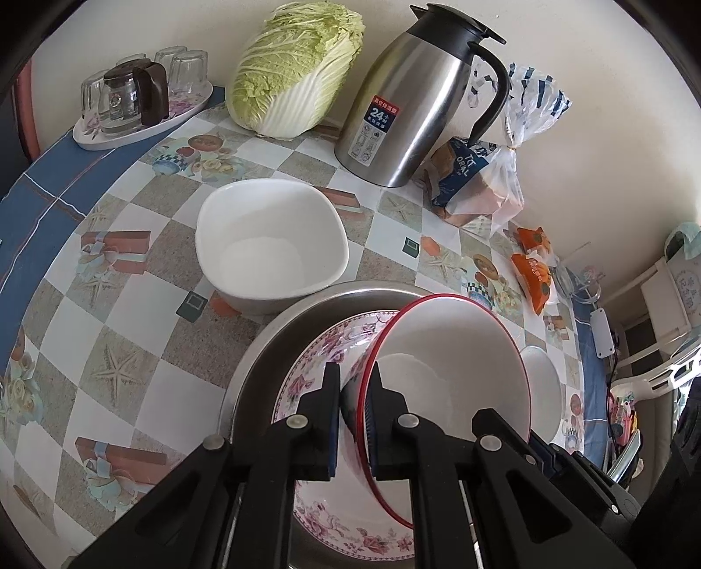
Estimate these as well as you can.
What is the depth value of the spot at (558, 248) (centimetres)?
49.9
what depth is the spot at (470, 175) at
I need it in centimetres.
29.4
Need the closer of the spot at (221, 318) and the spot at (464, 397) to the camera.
spot at (464, 397)
